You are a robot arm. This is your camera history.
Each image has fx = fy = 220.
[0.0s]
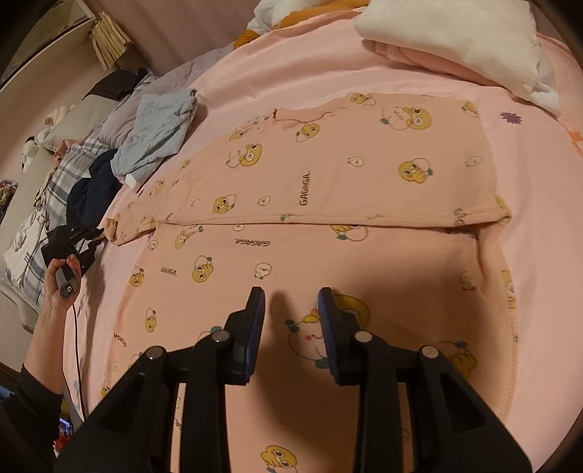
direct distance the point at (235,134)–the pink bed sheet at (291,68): 0.16 metres
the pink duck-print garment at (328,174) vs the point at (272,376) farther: The pink duck-print garment at (328,174)
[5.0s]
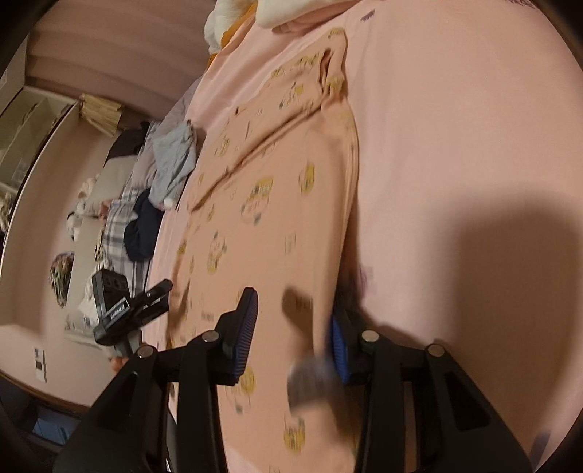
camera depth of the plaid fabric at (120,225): 0.80 metres
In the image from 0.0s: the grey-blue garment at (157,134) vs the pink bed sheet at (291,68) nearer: The pink bed sheet
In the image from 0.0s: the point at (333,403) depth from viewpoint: 0.09 metres
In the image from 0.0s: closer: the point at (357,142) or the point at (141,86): The point at (357,142)
